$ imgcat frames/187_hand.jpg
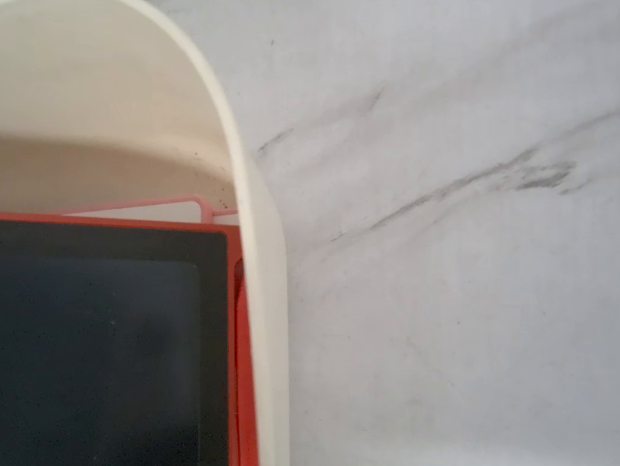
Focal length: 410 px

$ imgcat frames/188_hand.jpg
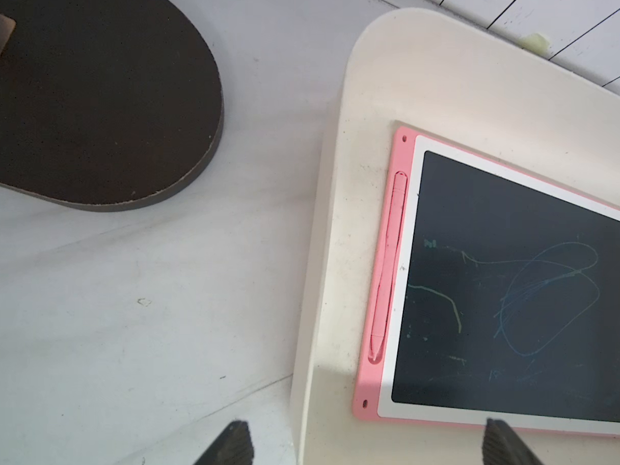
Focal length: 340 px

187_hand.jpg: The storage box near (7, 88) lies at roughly 9.8 cm from the camera.
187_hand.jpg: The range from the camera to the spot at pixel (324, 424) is 12.9 cm.
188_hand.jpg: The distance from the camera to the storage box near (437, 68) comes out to 20.9 cm.
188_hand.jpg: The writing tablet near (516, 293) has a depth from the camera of 23.6 cm.
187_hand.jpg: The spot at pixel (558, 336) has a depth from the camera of 12.3 cm.
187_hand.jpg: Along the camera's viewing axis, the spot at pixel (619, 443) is 11.4 cm out.
